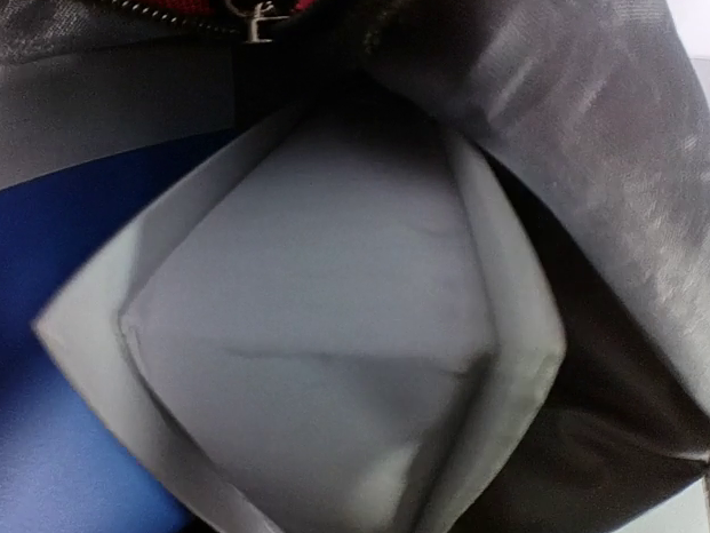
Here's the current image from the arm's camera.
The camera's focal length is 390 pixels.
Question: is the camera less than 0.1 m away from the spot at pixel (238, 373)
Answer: yes

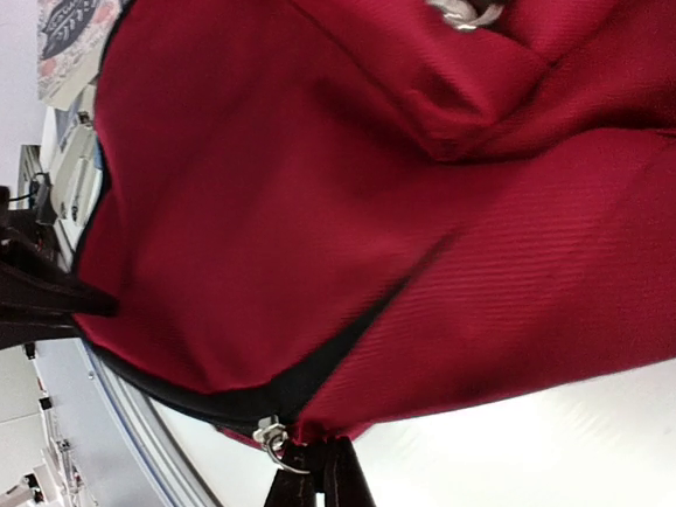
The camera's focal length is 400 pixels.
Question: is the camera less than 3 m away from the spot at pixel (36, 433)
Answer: yes

